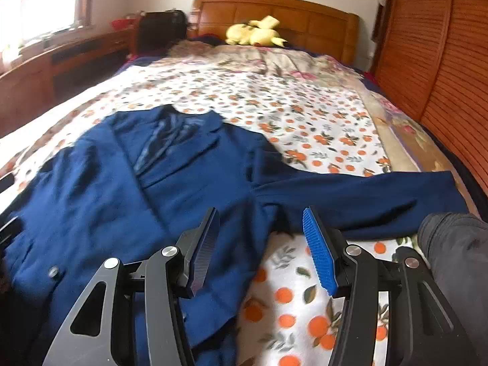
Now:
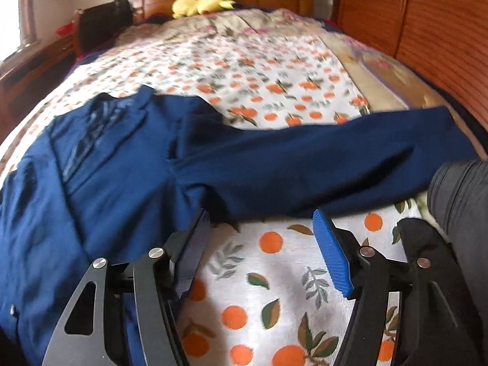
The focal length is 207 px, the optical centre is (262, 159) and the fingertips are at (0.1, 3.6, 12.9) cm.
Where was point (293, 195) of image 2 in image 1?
[332, 221]
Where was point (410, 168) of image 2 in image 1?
[411, 216]
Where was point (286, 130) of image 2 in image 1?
[329, 176]
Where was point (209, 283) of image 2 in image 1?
[269, 271]
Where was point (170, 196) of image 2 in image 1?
[250, 208]
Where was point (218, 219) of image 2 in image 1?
[281, 229]
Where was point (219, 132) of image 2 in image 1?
[282, 168]
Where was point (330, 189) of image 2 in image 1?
[355, 222]
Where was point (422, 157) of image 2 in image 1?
[422, 209]
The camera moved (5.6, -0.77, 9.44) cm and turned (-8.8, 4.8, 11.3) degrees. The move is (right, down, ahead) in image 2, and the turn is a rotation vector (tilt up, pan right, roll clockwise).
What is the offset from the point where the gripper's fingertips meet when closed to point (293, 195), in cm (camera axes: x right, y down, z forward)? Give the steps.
Match in image 1: (332, 221)
Lens distortion: too large to triangulate
Estimated depth ≈ 18.7 cm
Right of the camera = (x - centre x) × depth / focal length = (293 - 262) × 18.7 / 207 = 2.8 cm
Down from the camera = (y - centre y) × depth / focal length = (195 - 159) × 18.7 / 207 = 3.3 cm
From the fingertips = (right, down, depth) - fingertips = (2.8, 3.3, 18.7) - (0.1, 3.6, 12.9) = (2.7, -0.3, 5.8) cm
Between the fingers? no
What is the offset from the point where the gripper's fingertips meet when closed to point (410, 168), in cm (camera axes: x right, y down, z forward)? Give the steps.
Match in image 1: (411, 216)
Lens distortion: too large to triangulate
Estimated depth ≈ 20.0 cm
Right of the camera ≈ 17.6 cm
Down from the camera ≈ 1.1 cm
From the fingertips = (right, down, depth) - fingertips = (17.6, 1.1, 20.0) - (0.1, 3.6, 12.9) = (17.5, -2.5, 7.1) cm
Between the fingers? no
